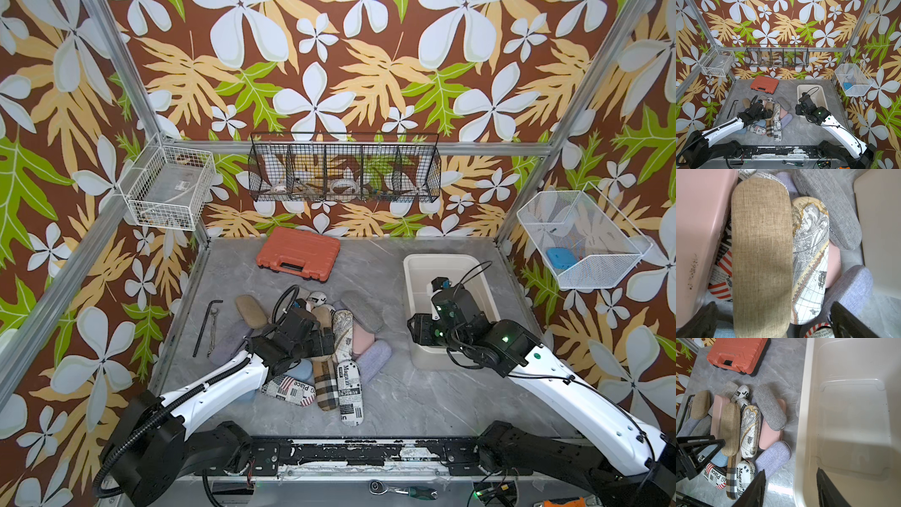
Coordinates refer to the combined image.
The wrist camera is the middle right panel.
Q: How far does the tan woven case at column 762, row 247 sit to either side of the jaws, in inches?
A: 0.4 inches left
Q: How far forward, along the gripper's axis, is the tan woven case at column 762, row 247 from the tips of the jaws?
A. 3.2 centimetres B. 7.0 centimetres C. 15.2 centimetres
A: A. 3.2 centimetres
